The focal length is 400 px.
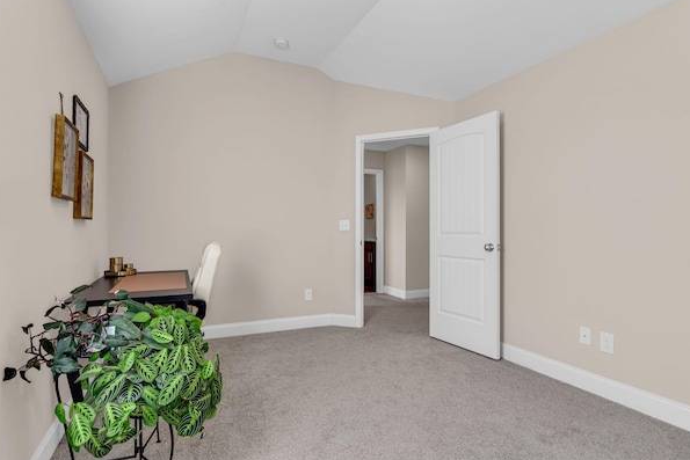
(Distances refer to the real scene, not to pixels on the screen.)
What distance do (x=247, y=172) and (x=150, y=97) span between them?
1041 millimetres

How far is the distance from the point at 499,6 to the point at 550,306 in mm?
2005

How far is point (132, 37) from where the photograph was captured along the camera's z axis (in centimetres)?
266

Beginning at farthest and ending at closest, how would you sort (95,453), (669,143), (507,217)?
(507,217)
(669,143)
(95,453)

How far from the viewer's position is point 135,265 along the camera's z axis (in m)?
3.41

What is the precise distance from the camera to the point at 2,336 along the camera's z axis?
50.8 inches

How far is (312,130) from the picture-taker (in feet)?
13.5

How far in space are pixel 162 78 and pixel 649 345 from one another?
160 inches

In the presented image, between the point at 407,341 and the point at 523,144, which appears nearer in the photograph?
the point at 523,144

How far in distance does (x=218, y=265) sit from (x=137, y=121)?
1.45m

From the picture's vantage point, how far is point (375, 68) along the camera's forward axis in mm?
3656

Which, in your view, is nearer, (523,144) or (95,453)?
(95,453)

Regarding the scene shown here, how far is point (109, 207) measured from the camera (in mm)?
3345

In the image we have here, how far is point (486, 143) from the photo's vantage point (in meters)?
3.16

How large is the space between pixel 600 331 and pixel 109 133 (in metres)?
3.95

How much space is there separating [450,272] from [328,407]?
5.72 feet

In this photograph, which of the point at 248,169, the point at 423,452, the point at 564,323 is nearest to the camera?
the point at 423,452

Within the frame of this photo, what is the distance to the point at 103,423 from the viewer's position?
1.16m

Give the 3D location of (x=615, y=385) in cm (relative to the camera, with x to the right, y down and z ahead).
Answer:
(160, 92, 238)

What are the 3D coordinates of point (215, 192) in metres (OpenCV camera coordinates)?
(-1.22, -0.35, 3.70)

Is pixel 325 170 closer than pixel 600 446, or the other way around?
pixel 600 446

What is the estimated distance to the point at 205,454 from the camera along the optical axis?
1753 millimetres

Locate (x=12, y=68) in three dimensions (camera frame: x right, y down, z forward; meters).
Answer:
(-1.18, -0.57, 1.39)
